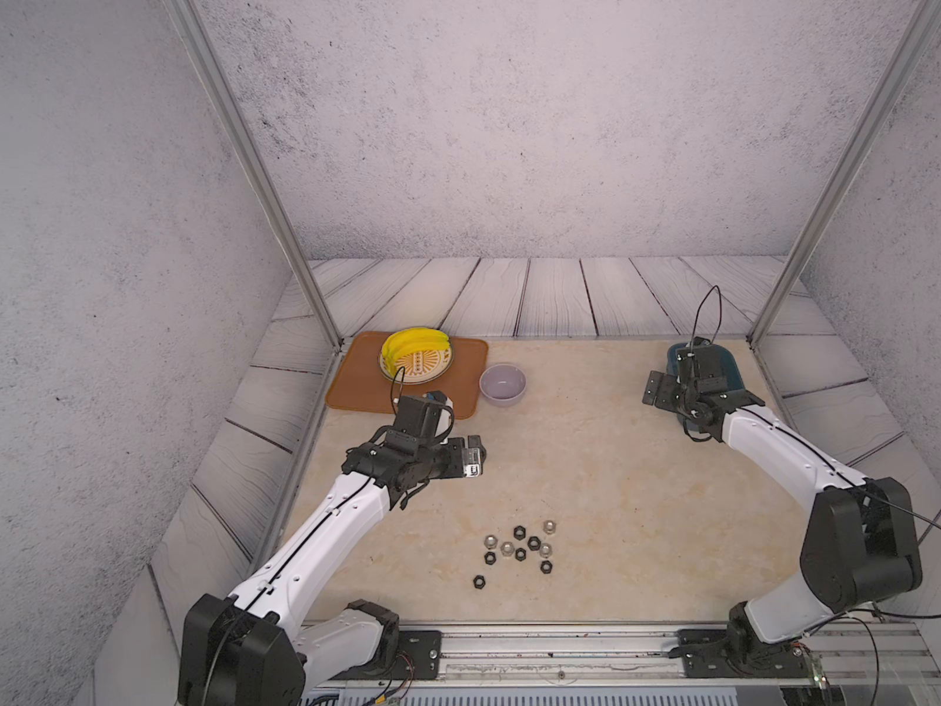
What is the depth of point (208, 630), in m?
0.393
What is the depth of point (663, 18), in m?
0.731
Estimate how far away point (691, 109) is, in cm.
83.8
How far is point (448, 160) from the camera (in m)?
0.904
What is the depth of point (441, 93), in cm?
81.4
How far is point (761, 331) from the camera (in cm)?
122.2
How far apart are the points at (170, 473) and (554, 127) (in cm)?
89.0
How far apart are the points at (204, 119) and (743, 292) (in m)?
1.220
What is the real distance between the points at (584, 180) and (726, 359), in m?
0.562
